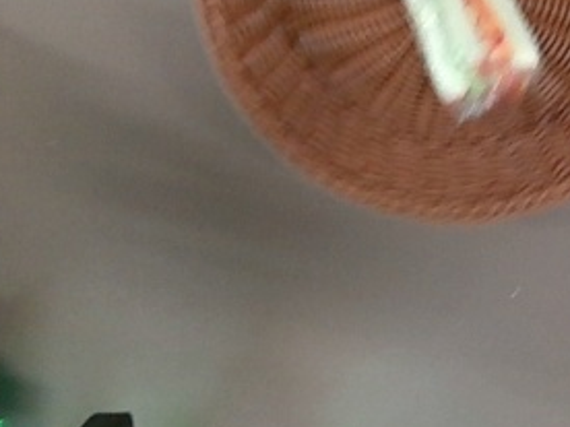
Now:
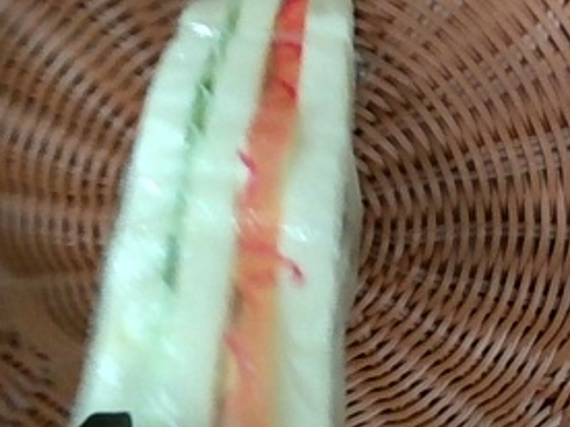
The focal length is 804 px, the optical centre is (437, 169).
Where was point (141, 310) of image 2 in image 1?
[425, 5]
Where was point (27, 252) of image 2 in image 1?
[347, 53]
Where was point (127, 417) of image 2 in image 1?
on the gripper
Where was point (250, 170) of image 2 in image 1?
out of view
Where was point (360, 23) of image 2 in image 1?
out of view
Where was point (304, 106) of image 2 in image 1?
out of view
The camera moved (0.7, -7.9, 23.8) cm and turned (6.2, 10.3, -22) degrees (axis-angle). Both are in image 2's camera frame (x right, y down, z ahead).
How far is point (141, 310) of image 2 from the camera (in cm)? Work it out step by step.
Same point in image 1: (425, 5)
Lens distortion: small
Corrected for the turn = (425, 5) rotated by (-6.2, -10.3, 22) degrees = (330, 71)
Parallax in y = 71 − 310 = -239 px
Pixels from centre = 71 − 169 = -98 px
Depth = (focal length × move down − pixels from centre × move ahead) / parallax = (804 × (-7.9) − (-98) × 23.8) / (-239) = (-6351.6 − (-2332.4)) / (-239) = -4019.2 / (-239) = 16.8 cm
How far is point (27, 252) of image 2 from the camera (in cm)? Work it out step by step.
Same point in image 1: (347, 53)
Lens distortion: small
Corrected for the turn = (347, 53) rotated by (-6.2, -10.3, 22) degrees = (237, 83)
Parallax in x = 237 − 27 = 210 px
Pixels from centre = 237 − 437 = -200 px
Depth = (focal length × move right − pixels from centre × move ahead) / parallax = (804 × 0.7 − (-200) × 23.8) / 210 = (562.8 − (-4760)) / 210 = 5322.8 / 210 = 25.3 cm
